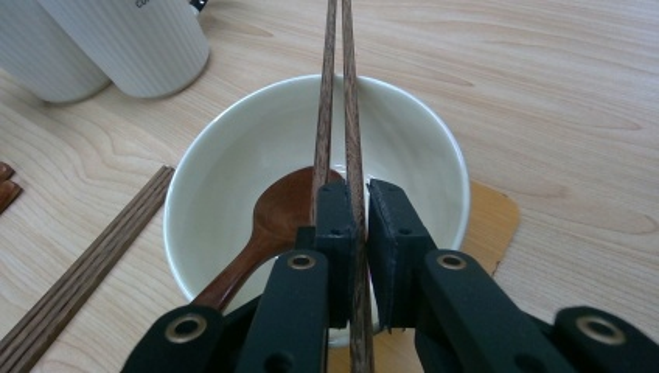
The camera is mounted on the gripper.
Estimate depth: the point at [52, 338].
Approx. 188 mm

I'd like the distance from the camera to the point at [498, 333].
Approx. 52 mm

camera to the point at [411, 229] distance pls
Approx. 79 mm

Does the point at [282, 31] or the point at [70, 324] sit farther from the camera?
The point at [282, 31]

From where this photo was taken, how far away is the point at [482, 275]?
Approx. 66 mm

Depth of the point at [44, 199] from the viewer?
Approx. 245 mm

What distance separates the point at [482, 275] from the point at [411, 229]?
Approx. 19 mm

